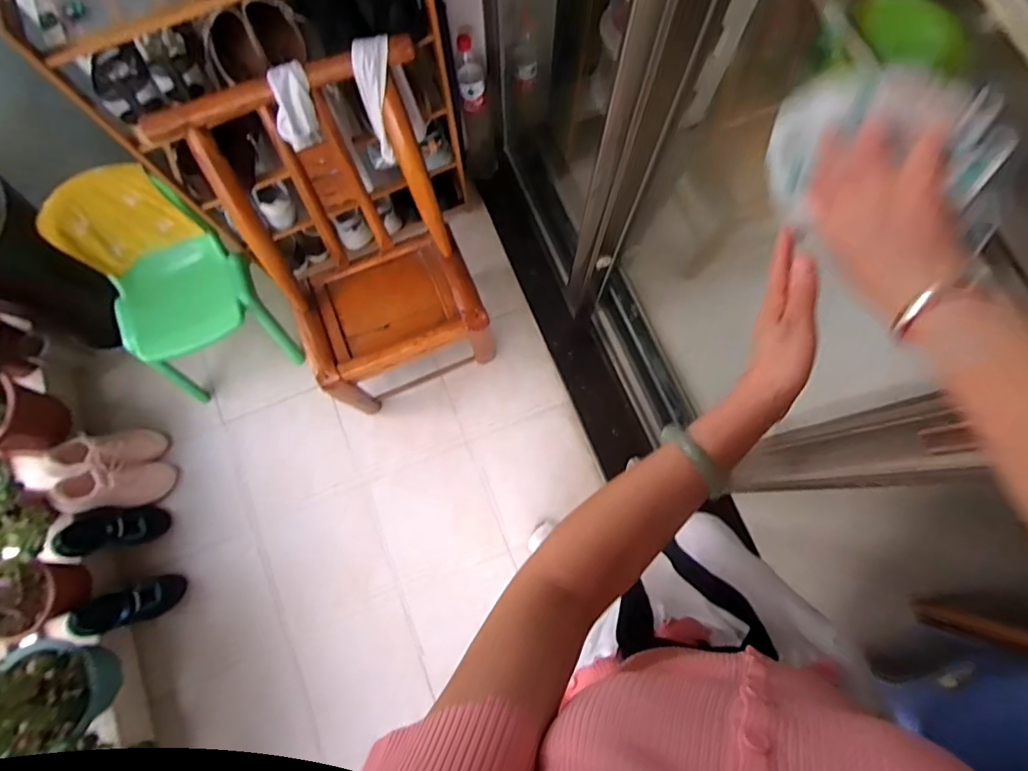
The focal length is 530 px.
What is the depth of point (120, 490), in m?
1.27
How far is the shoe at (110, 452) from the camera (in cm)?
133.2
